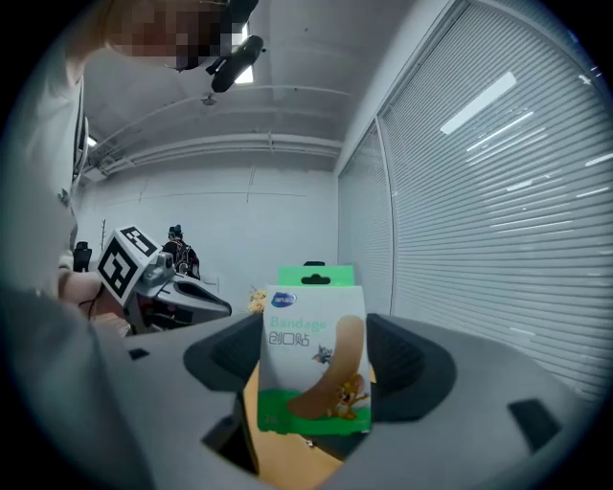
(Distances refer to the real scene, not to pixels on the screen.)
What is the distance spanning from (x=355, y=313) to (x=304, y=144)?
88.86 inches

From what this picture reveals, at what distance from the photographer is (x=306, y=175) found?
2.236 metres

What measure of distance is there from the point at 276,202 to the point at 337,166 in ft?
3.531

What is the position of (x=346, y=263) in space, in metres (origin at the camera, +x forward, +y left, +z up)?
(1.620, -0.413, -0.238)

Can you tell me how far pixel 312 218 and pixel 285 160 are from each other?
111.9 centimetres

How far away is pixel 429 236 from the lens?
0.575 meters

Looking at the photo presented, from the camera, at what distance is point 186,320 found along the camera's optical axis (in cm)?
14.2

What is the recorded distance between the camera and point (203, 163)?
80.44 inches

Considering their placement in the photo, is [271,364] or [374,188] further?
[374,188]

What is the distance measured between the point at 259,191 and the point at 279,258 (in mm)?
1093

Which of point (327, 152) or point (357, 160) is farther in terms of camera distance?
point (327, 152)

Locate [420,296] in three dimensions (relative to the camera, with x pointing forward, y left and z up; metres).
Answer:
(0.599, -0.549, -0.267)

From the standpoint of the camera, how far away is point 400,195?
78.3 centimetres

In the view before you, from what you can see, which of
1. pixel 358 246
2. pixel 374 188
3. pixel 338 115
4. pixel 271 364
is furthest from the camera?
pixel 338 115

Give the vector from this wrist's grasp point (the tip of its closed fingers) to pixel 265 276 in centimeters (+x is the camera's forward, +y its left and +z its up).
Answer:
(193.2, 64.3, -43.4)

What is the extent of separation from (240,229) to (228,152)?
144.5cm

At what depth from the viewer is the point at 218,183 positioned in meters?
2.061

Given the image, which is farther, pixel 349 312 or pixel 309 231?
pixel 309 231

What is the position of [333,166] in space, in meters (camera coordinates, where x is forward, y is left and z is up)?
(2.204, -0.388, 1.268)

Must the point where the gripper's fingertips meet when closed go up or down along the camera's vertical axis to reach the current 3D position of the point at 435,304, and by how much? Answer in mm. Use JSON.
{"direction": "down", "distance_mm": 225}

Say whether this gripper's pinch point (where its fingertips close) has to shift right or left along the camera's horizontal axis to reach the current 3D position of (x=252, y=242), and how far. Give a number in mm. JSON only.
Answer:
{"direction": "left", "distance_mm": 849}

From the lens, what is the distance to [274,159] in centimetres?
220.4

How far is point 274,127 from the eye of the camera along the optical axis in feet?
6.485

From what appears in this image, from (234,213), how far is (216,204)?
1.175 feet

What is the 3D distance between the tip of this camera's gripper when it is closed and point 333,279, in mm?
35

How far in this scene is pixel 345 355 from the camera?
3.31 inches

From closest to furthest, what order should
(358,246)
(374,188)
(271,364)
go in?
(271,364) < (374,188) < (358,246)
